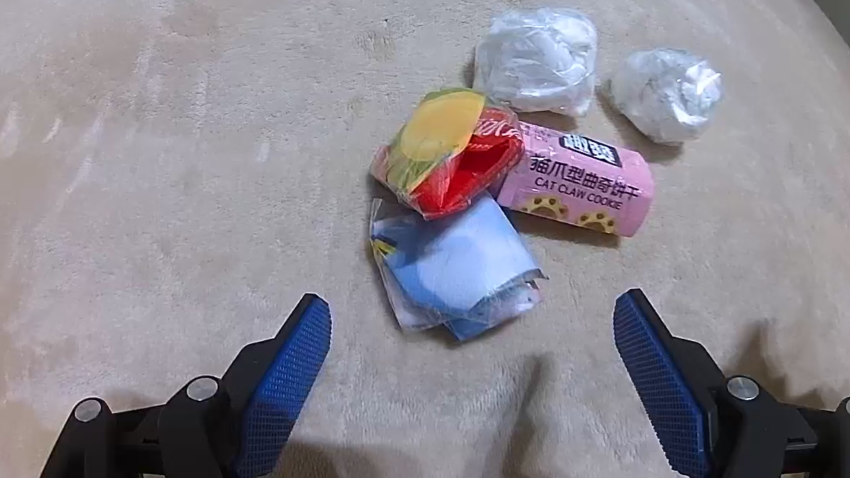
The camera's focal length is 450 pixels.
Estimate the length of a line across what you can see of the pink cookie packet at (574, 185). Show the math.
Physical size ≈ 3.5 cm
Opposite edges: (564, 224), (587, 137)
Apparent size = √((587 - 564)² + (224 - 137)²) = 90 px
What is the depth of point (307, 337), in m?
0.10
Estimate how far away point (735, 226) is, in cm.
20.0
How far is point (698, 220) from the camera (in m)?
0.20
